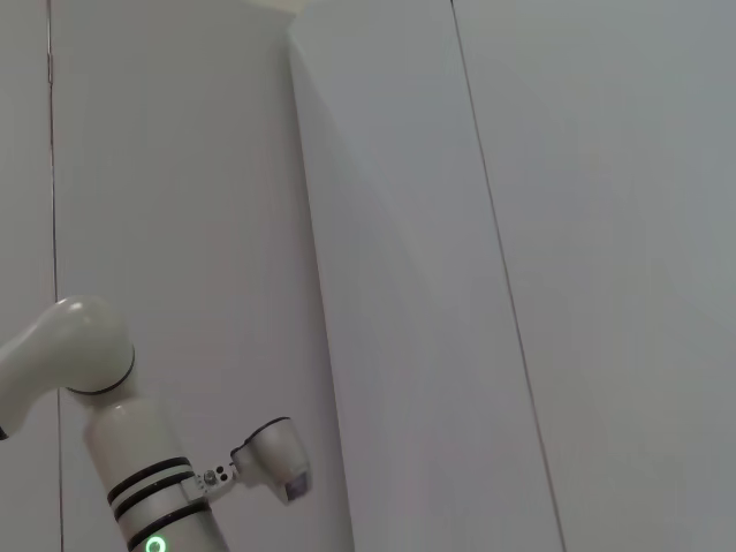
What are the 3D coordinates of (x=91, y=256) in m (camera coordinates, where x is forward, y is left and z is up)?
(0.898, 0.351, 0.025)

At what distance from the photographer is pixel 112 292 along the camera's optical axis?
0.898 metres

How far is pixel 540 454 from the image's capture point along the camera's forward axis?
659 mm

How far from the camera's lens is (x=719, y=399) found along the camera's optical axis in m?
0.507

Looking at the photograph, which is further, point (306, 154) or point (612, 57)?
point (306, 154)

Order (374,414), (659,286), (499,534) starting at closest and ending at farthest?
(659,286) → (499,534) → (374,414)

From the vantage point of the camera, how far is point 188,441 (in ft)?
2.934

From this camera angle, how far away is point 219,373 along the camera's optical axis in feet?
3.078

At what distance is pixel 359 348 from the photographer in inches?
37.10

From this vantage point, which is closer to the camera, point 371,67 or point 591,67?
point 591,67

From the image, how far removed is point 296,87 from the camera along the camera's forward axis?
111.6 cm

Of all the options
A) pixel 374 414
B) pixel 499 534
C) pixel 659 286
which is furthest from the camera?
pixel 374 414

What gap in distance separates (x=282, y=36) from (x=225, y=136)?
0.740 ft

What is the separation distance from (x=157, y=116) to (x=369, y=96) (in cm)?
30.7

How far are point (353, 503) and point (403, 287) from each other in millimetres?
314

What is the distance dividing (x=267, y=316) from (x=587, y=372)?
512mm

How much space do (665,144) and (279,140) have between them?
669mm

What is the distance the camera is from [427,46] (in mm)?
816

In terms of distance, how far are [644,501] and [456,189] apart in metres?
0.367

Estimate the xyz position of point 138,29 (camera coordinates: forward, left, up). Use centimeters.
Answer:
(102.0, 33.0, 35.5)

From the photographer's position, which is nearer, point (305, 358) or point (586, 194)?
point (586, 194)

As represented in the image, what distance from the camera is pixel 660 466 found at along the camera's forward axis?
21.59 inches

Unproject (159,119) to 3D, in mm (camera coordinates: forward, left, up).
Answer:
(998, 295, 222)
